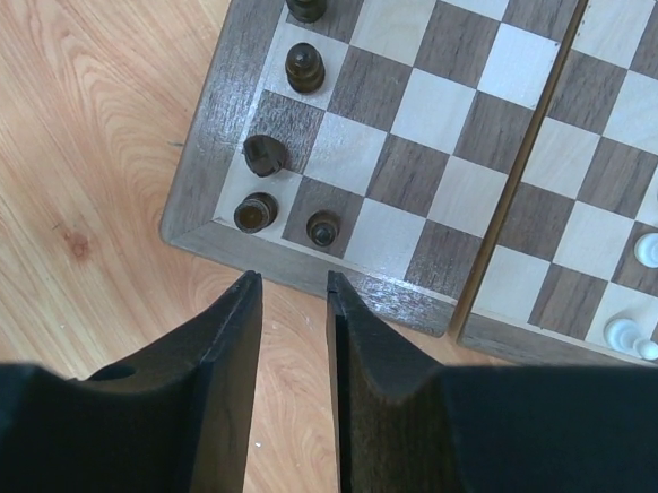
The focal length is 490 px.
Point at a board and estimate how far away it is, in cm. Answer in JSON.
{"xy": [435, 37], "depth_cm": 21.4}
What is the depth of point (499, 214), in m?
0.225
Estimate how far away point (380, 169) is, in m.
0.221
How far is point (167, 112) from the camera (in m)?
0.244
